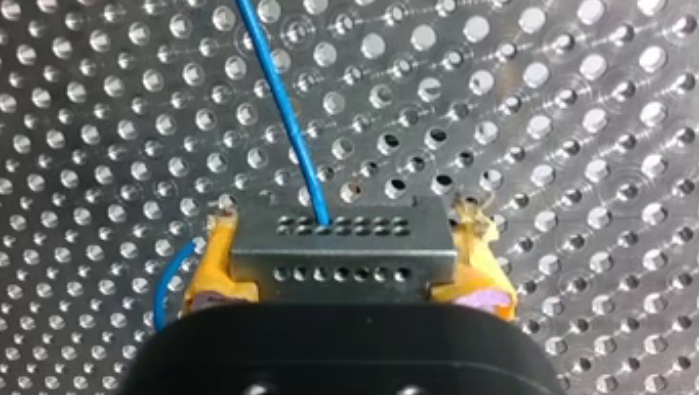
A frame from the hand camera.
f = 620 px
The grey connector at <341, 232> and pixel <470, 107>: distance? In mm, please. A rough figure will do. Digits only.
133
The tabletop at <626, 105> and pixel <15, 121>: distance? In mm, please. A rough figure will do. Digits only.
265
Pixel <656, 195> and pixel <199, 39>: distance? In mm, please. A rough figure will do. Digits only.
191
